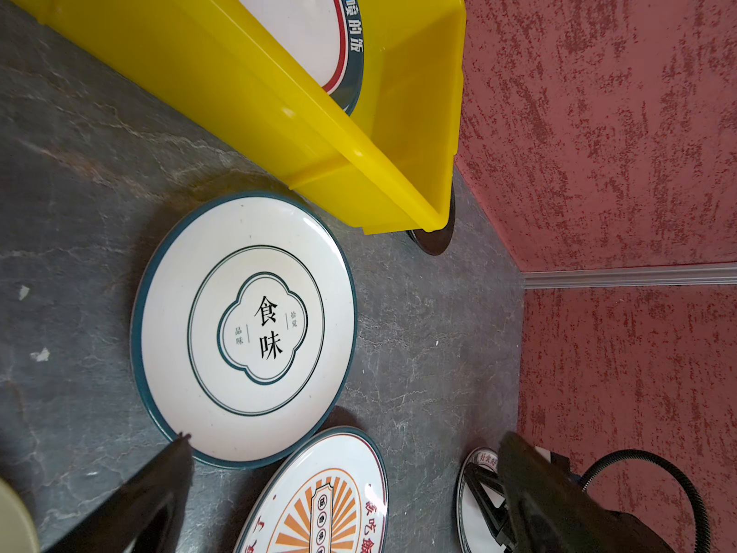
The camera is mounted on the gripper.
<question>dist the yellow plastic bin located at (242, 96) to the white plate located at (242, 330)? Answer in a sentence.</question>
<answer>In the real scene, the yellow plastic bin located at (242, 96) and the white plate located at (242, 330) are separated by 5.5 inches, point to point.</answer>
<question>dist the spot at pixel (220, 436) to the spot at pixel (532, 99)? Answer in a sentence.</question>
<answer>In the real scene, the spot at pixel (220, 436) and the spot at pixel (532, 99) are separated by 20.5 inches, point to point.</answer>
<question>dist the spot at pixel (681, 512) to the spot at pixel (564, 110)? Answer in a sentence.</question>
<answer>In the real scene, the spot at pixel (681, 512) and the spot at pixel (564, 110) are separated by 28.6 inches, point to point.</answer>
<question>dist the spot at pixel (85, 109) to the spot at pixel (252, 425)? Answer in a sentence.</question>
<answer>In the real scene, the spot at pixel (85, 109) and the spot at pixel (252, 425) are separated by 8.1 inches, point to point.</answer>
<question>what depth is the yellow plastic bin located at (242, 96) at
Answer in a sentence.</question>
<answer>From the lens, the yellow plastic bin located at (242, 96) is about 6.4 inches away.</answer>
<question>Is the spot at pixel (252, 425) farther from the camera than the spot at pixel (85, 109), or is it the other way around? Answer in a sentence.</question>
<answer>Measured from the camera, the farther of the spot at pixel (252, 425) and the spot at pixel (85, 109) is the spot at pixel (252, 425).</answer>
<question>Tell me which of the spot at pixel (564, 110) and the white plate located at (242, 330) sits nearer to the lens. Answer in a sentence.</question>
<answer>Between the spot at pixel (564, 110) and the white plate located at (242, 330), the one closer to the camera is the white plate located at (242, 330).</answer>
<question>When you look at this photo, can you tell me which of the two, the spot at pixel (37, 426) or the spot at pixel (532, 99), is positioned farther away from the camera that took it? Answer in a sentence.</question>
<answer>Of the spot at pixel (37, 426) and the spot at pixel (532, 99), the one farther from the camera is the spot at pixel (532, 99).</answer>
